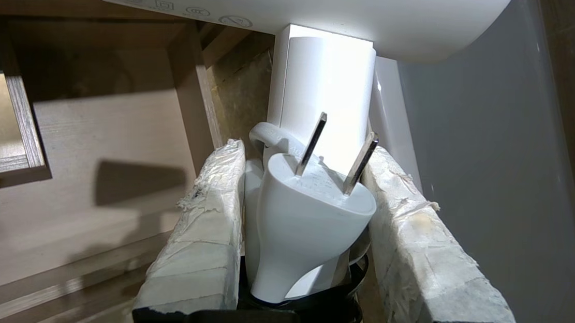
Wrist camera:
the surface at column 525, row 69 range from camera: 775mm
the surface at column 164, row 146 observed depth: 620mm
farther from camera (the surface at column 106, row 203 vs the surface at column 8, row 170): the surface at column 106, row 203
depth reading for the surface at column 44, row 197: 505mm
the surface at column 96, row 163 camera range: 553mm
